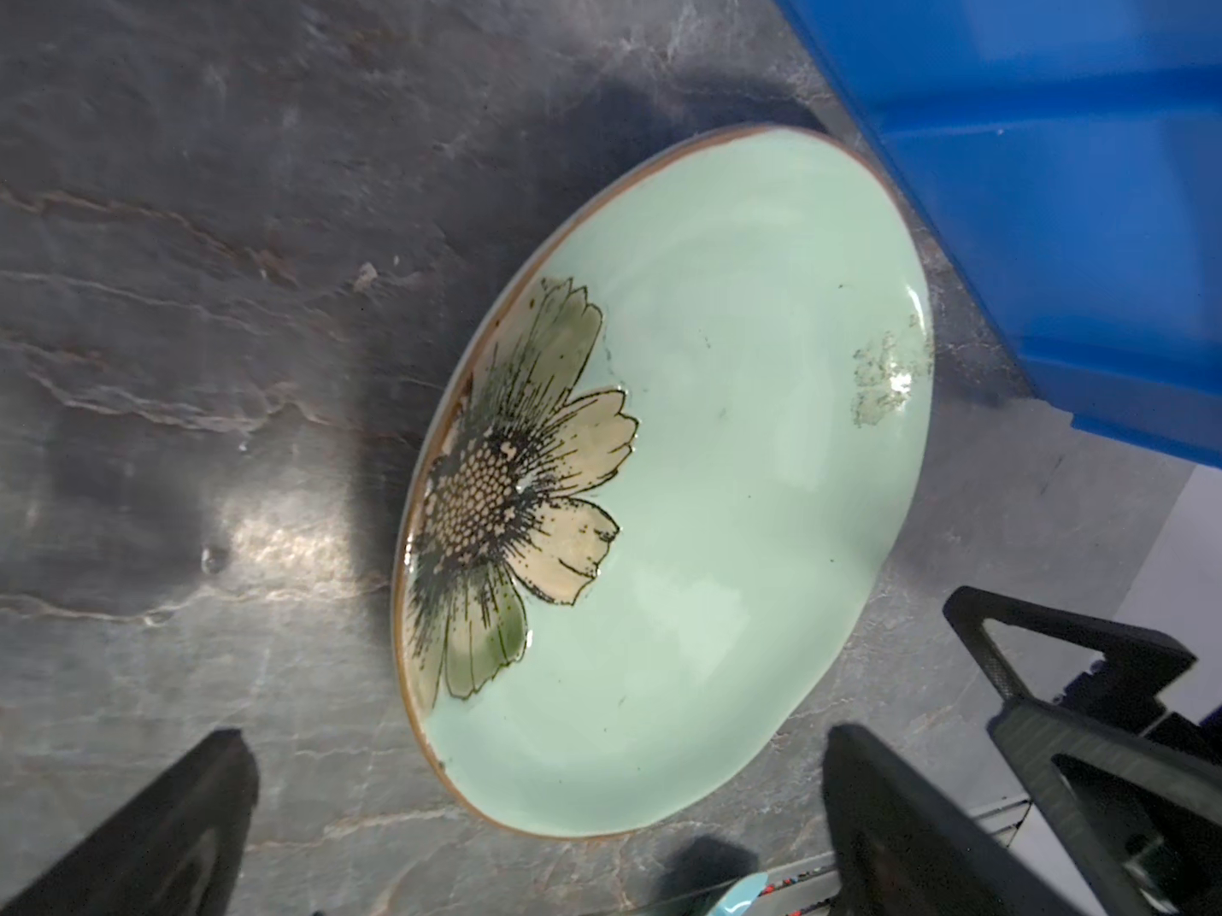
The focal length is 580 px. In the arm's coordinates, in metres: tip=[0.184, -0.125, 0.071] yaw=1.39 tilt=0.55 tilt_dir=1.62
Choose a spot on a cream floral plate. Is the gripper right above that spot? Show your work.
Cream floral plate: pixel (665, 478)
Spot straight below the gripper: (421, 622)
Error right in the picture: about 0.081 m
Error up in the picture: about 0.011 m
Picture right, in the arm's axes = (cos(yaw), sin(yaw)) = (cos(1.39), sin(1.39)) = (0.180, 0.984)
Picture up, in the arm's axes = (-sin(yaw), cos(yaw)) = (-0.984, 0.180)
Move = error right * picture right + error up * picture up = 0.081 * (0.180, 0.984) + 0.011 * (-0.984, 0.180) = (0.004, 0.082) m
New position = tip + move = (0.184, -0.125) + (0.004, 0.082) = (0.188, -0.043) m
Length of the move = sqrt(0.004^2 + 0.082^2) = 0.082 m
Lined up (within 0.02 m)? 0.082 >= 0.02, so no
